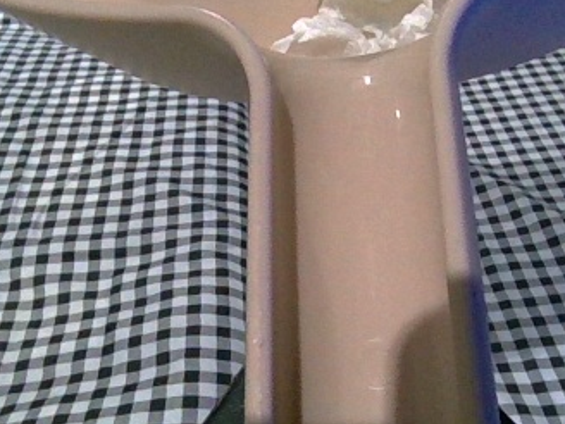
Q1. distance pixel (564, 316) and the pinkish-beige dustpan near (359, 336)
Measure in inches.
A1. 20.0 inches

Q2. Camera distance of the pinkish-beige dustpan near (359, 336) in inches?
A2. 3.6 inches

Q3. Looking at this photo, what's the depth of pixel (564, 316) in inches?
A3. 21.5 inches

